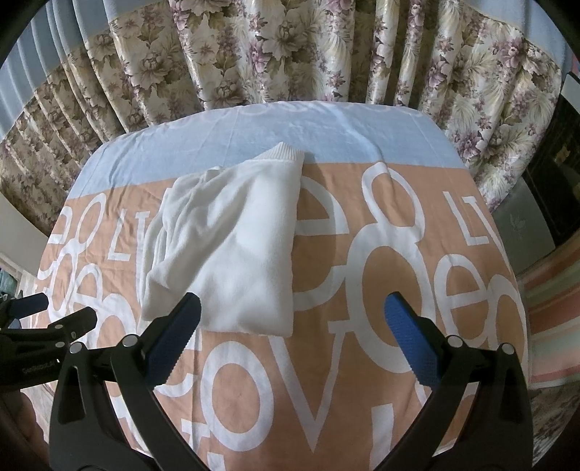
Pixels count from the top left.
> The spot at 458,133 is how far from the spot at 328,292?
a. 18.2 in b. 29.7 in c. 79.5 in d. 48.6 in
b.
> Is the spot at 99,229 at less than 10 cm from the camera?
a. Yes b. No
b.
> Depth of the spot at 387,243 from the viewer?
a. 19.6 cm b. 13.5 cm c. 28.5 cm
c.
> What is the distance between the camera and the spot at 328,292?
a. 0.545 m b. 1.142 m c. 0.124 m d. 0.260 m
d.
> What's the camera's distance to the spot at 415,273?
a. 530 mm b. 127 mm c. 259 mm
c.
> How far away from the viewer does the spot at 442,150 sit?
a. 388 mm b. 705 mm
a.
